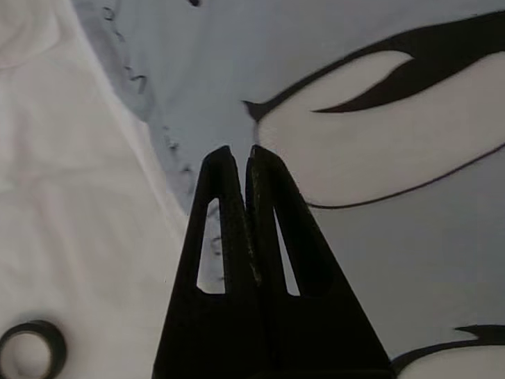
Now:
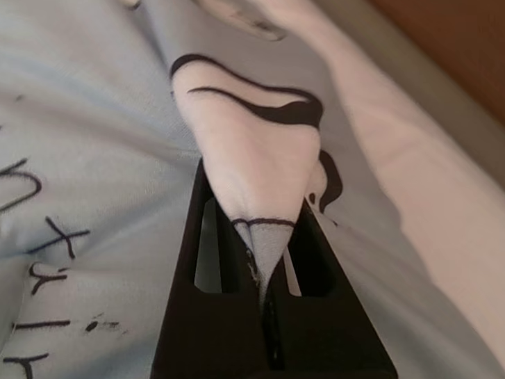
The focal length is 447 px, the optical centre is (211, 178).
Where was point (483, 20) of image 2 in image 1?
out of view
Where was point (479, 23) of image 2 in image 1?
out of view
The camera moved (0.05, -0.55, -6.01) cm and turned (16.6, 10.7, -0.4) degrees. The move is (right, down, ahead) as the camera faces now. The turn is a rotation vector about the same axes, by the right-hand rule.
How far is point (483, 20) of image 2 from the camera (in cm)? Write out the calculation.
In image 1: out of view, so can't triangulate
Depth: about 41.9 cm
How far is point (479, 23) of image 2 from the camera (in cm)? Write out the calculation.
In image 1: out of view, so can't triangulate
Depth: about 42.4 cm
